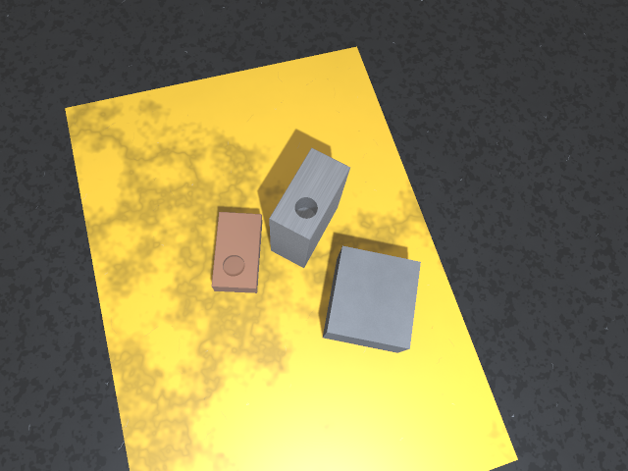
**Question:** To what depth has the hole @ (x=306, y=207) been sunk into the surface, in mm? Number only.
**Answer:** 20

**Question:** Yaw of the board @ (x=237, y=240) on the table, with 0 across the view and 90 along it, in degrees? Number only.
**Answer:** 88

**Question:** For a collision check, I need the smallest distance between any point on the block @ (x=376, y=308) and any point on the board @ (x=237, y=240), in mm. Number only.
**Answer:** 59

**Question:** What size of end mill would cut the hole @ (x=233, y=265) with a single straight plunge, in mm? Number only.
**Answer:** 17

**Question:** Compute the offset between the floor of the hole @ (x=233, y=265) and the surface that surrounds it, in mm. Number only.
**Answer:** 5

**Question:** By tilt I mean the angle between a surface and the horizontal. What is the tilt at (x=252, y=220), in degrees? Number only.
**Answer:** 0

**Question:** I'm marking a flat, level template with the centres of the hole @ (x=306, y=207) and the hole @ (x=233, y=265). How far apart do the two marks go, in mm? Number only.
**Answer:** 60

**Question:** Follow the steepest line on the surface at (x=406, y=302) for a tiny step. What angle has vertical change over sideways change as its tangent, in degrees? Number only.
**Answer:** 0

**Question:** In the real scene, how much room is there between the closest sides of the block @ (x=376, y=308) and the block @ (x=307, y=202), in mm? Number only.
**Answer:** 20

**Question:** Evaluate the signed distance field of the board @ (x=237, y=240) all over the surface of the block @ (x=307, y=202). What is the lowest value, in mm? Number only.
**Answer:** 9

